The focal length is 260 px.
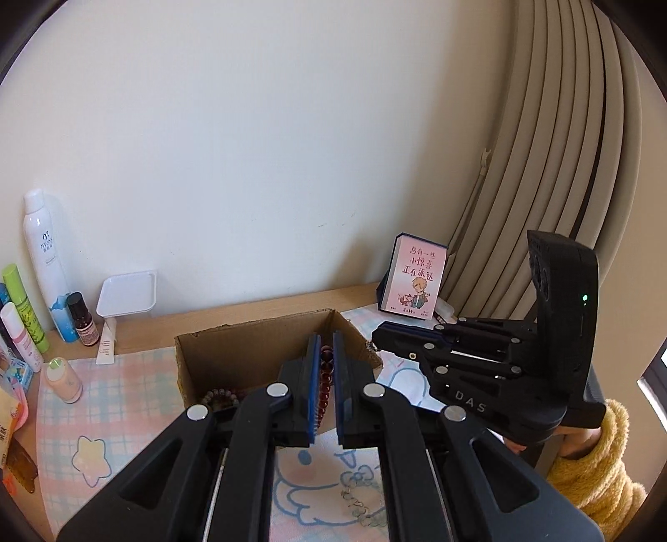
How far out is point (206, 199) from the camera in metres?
0.32

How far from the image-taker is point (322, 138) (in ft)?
1.15

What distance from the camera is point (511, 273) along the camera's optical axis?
488 mm

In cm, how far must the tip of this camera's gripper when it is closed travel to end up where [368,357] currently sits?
12.2

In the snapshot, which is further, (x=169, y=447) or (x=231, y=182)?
(x=231, y=182)

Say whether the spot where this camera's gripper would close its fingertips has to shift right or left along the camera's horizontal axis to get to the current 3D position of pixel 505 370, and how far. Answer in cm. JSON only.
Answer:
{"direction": "right", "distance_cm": 9.7}

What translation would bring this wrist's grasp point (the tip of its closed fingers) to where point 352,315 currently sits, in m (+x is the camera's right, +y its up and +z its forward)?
(0.042, -0.030, 0.332)

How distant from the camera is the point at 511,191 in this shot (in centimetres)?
45.4

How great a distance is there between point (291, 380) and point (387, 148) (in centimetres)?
44.8

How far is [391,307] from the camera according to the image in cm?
45.8

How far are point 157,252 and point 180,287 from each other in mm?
71

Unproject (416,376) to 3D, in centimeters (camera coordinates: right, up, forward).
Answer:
(13.5, -14.9, 36.2)

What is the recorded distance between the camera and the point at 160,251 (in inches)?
12.52

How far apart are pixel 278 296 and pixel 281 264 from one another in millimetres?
65

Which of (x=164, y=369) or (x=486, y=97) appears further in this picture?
(x=486, y=97)

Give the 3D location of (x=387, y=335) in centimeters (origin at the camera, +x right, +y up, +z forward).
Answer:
(4.4, -4.2, 18.6)

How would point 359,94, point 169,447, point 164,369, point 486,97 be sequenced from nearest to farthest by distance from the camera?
point 169,447, point 164,369, point 359,94, point 486,97

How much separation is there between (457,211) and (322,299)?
45.2 centimetres

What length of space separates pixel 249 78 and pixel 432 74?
1.181 ft

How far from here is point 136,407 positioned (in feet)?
0.69

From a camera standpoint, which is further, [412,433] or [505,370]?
[505,370]

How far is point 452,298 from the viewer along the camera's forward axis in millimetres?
636

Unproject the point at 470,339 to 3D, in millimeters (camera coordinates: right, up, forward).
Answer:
(105, -44, 166)

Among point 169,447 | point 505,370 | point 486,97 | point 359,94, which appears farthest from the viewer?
point 486,97

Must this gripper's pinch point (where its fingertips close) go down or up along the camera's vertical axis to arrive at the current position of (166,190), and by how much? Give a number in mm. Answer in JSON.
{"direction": "up", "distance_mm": 156}

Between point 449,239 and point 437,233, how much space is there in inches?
3.07

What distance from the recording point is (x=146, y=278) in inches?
11.98
